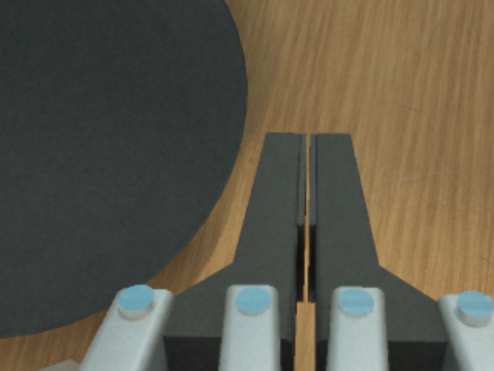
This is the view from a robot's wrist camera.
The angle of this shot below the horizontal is 79 degrees.
